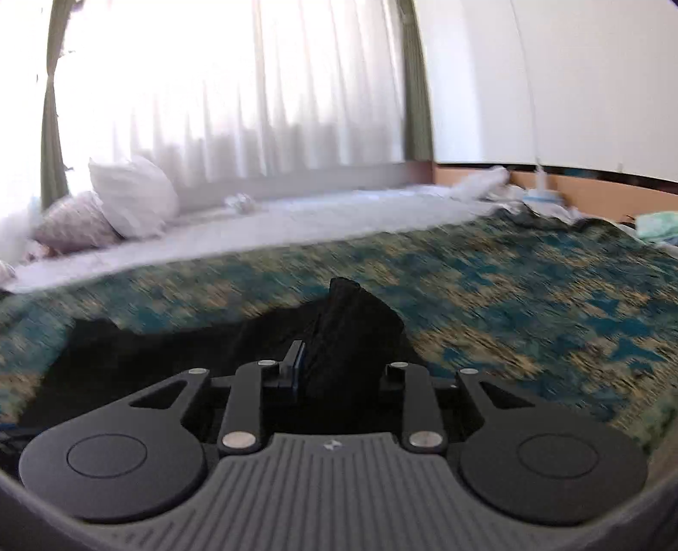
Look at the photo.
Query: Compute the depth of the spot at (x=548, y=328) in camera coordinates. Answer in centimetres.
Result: 26.0
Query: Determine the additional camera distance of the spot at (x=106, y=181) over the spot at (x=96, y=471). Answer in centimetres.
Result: 85.6
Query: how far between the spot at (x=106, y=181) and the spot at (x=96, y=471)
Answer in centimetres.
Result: 122.4
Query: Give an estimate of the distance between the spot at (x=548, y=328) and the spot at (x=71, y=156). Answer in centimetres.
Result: 221.3
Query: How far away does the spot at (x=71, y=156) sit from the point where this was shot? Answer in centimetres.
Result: 130.6
